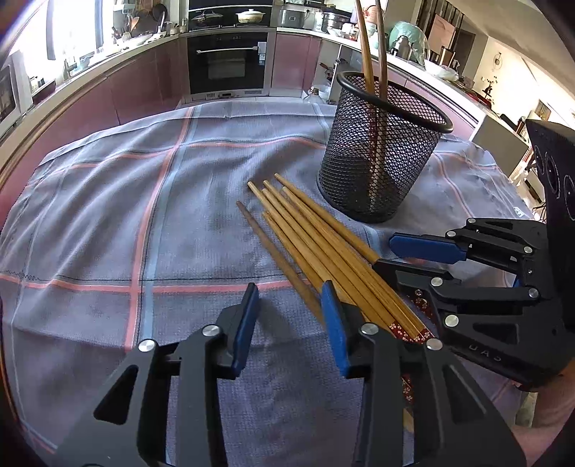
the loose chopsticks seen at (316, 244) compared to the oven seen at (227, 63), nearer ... the loose chopsticks
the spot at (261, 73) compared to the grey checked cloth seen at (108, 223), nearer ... the grey checked cloth seen at (108, 223)
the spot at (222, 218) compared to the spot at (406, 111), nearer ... the spot at (406, 111)
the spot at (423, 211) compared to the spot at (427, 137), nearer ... the spot at (427, 137)
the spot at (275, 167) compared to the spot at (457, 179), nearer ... the spot at (275, 167)
